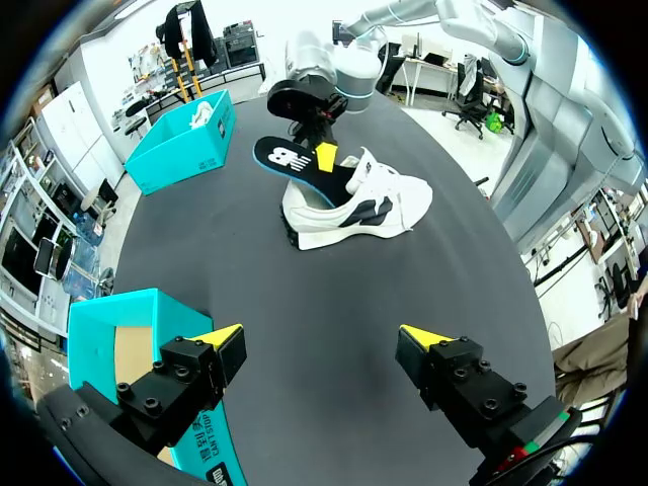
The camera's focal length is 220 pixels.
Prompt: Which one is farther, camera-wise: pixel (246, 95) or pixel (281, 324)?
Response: pixel (246, 95)

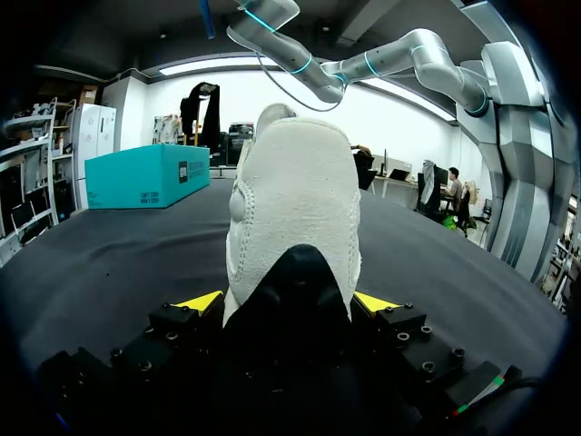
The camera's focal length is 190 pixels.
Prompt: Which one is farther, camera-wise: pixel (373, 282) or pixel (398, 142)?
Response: pixel (398, 142)

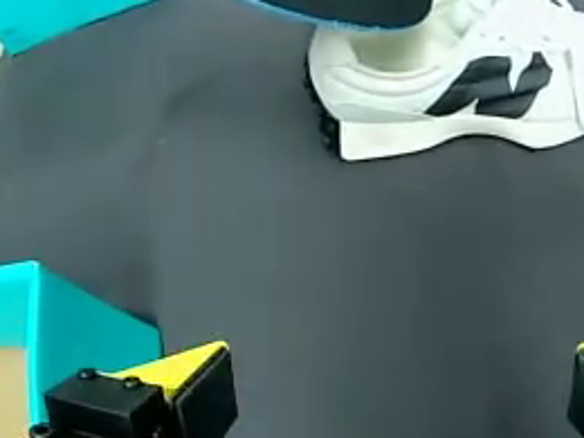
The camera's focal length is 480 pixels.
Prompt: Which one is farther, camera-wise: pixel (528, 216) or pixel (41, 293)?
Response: pixel (528, 216)

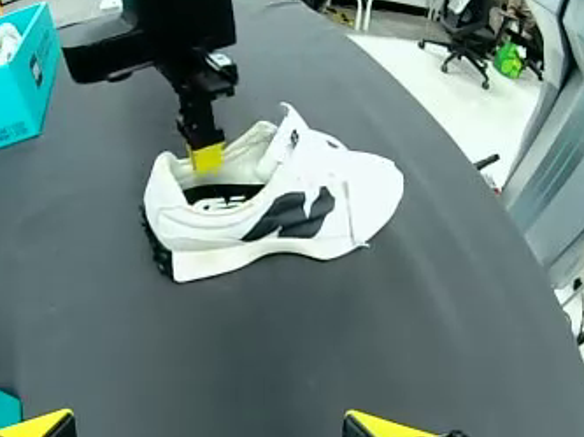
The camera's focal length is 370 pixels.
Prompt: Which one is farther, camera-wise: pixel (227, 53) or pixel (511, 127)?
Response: pixel (511, 127)

